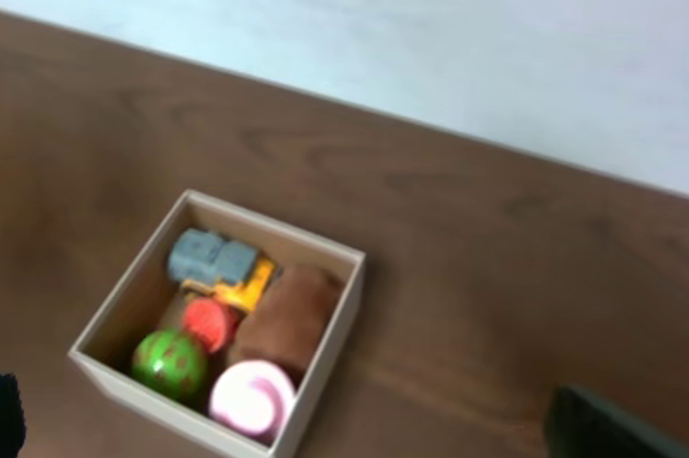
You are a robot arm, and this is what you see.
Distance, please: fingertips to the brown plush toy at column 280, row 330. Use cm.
About 38.3 centimetres.
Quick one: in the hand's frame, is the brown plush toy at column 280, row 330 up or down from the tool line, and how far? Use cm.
Down: 21.1 centimetres.
